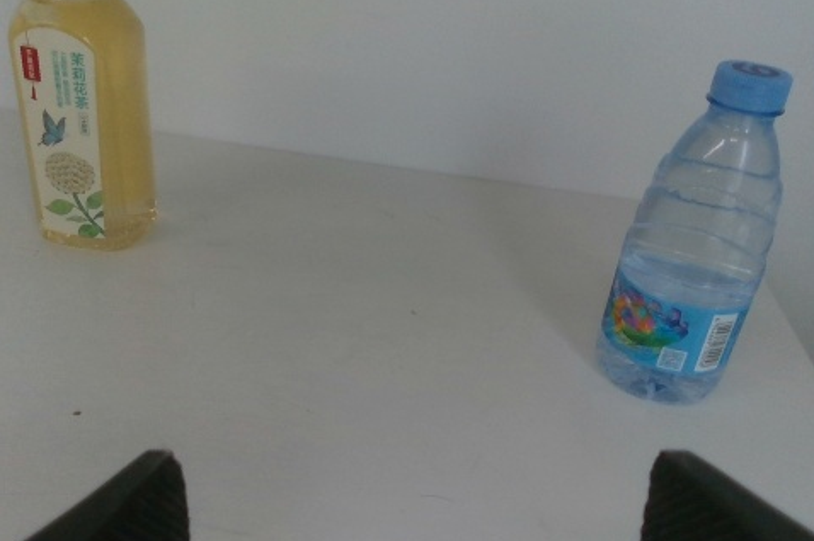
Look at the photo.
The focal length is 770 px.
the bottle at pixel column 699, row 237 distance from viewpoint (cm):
35
